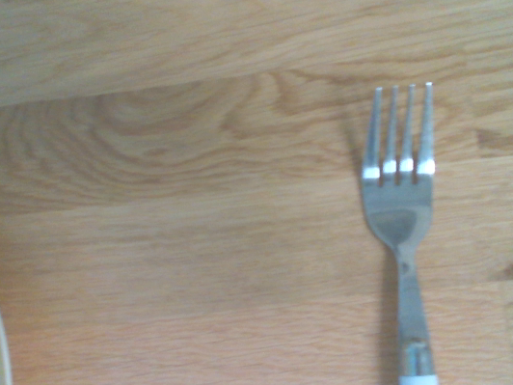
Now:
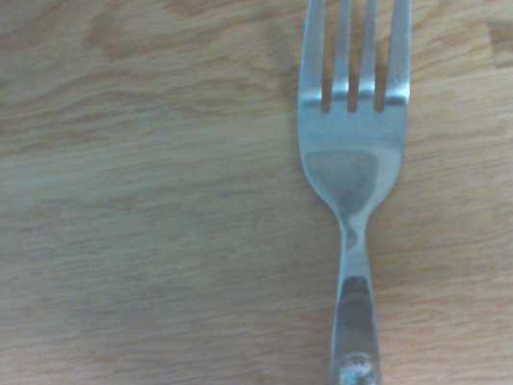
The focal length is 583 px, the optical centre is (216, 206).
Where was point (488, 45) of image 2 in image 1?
[475, 144]
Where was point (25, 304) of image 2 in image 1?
[168, 292]
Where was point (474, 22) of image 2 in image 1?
[467, 129]
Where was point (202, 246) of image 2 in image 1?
[286, 260]
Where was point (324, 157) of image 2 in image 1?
[369, 207]
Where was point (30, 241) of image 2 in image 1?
[173, 251]
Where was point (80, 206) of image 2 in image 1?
[207, 230]
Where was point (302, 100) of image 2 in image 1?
[355, 171]
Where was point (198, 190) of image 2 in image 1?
[285, 224]
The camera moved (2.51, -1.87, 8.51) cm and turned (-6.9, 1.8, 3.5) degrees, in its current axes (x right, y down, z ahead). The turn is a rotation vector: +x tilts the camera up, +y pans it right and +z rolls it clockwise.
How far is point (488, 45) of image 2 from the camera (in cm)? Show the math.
Match in image 1: (475, 144)
Lens distortion: small
With the camera's turn undone = (475, 144) rotated by (6.9, -1.8, -3.5) degrees = (452, 58)
Shift in x = 452 - 488 = -36 px
Pixels from centre = 452 - 216 = 236 px
Depth = (focal length * move right - pixels from centre * move ahead) / shift = (583 * 2.51 - 236 * 8.51) / (-36) = (1463.33 - 2008.36) / (-36) = -545.03 / (-36) = 15.1 cm
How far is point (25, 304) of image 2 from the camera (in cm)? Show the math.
Match in image 1: (168, 292)
Lens distortion: small
With the camera's turn undone = (168, 292) rotated by (6.9, -1.8, -3.5) degrees = (153, 225)
Shift in x = 153 - 25 = 128 px
Pixels from centre = 153 - 216 = -63 px
Depth = (focal length * move right - pixels from centre * move ahead) / shift = (583 * 2.51 - (-63) * 8.51) / 128 = (1463.33 - (-536.13)) / 128 = 1999.46 / 128 = 15.6 cm
